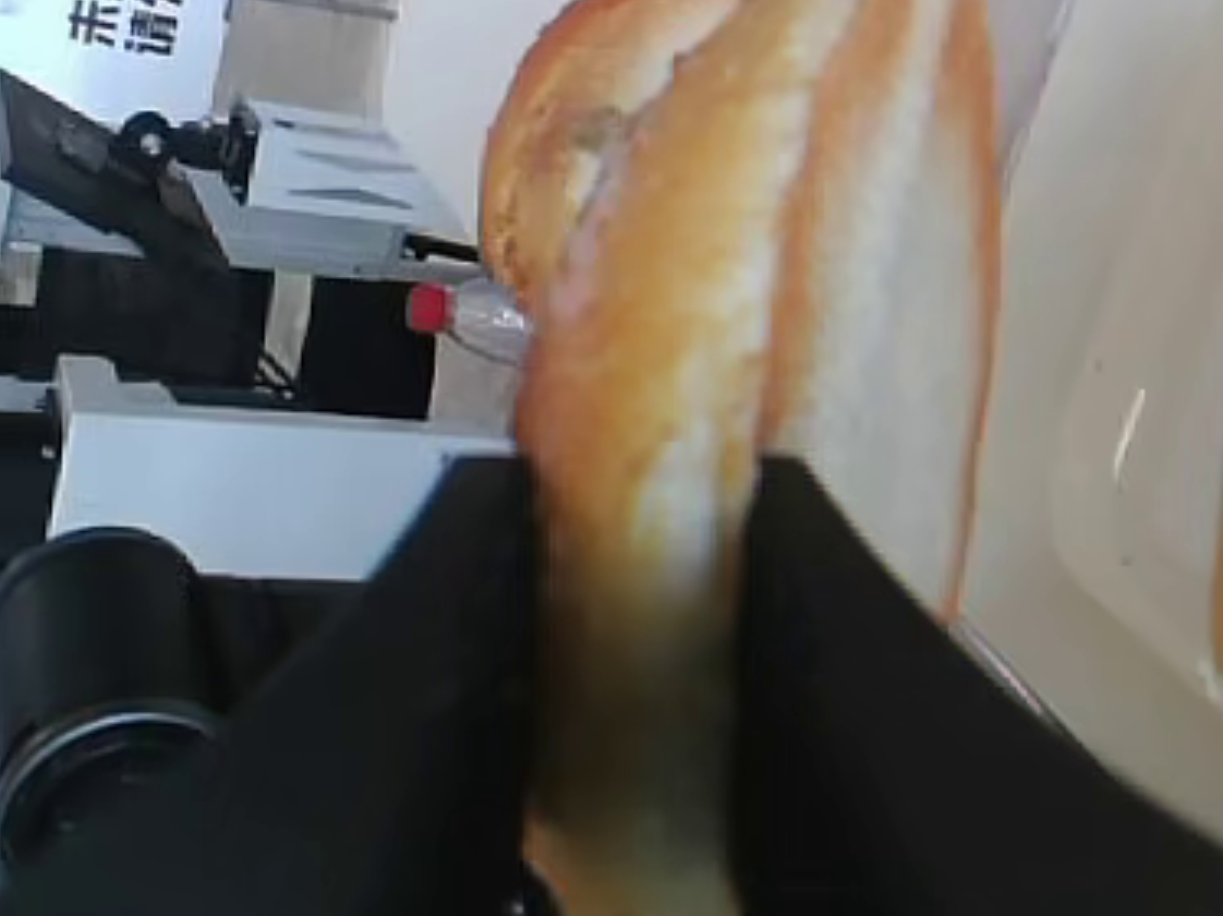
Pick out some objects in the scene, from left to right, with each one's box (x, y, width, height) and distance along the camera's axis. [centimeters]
- plastic bottle with red cap: [405, 278, 128, 88], 110.2 cm
- red round object: [405, 285, 46, 49], 109.9 cm

